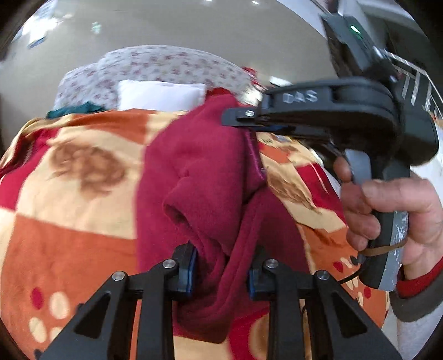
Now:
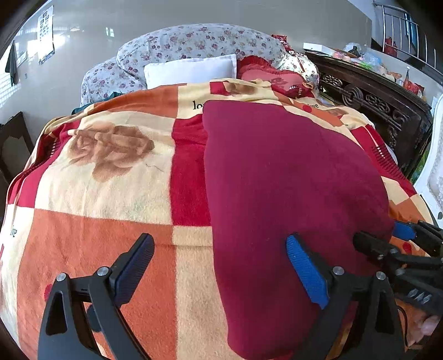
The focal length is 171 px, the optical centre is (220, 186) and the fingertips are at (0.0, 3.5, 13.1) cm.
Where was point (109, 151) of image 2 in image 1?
[88, 170]
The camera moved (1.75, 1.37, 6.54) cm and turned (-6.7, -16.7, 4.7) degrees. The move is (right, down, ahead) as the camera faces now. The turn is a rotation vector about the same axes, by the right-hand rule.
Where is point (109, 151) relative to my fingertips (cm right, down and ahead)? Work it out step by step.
Same point in image 1: (88, 170)
Lens distortion: too large to triangulate
Depth by eye ≈ 22.3 cm
Right of the camera ≈ -17.5 cm
Down from the camera ≈ -5.6 cm
Offset = (right, down, depth) - fingertips = (-17.5, -5.6, 22.3) - (0.0, 3.5, 13.1) = (-17.5, -9.1, 9.2) cm
Is that point where the fingertips would close? no
